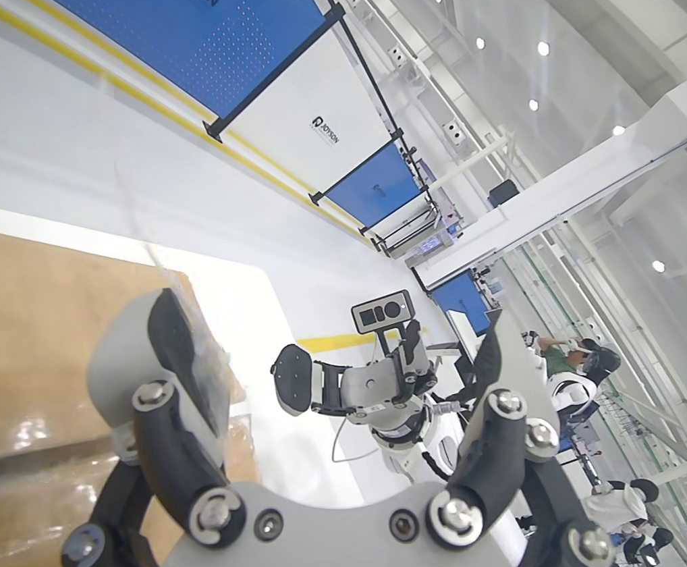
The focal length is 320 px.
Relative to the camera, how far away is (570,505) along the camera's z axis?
0.213ft

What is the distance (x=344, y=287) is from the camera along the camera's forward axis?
9.849 feet

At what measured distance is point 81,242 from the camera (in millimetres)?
364

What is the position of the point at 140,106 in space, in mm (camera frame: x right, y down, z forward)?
(-1098, -954, 1703)

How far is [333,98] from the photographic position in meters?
2.478

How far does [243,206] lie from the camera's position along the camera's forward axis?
215.3cm

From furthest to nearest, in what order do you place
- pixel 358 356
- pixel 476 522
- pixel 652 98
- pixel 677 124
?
pixel 652 98 → pixel 677 124 → pixel 358 356 → pixel 476 522

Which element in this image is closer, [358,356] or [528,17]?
[358,356]

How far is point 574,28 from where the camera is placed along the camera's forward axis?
16.105ft

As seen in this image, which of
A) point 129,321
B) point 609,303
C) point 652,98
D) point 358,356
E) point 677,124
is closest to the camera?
point 129,321

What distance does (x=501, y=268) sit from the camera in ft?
21.997

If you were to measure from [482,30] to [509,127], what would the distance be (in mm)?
1839

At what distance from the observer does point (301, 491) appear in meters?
0.454

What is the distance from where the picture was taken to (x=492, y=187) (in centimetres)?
621.2

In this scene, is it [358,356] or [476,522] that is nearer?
[476,522]

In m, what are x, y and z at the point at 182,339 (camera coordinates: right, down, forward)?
(-0.050, 0.017, 0.097)

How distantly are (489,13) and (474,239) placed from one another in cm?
413.1

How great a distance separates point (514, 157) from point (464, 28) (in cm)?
272.8

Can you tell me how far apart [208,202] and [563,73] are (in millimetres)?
6412

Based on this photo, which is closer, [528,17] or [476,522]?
[476,522]

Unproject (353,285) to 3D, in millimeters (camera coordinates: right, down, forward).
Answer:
(109, 24, 3240)

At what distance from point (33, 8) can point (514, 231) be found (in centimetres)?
572.1

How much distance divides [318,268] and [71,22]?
2.017 metres
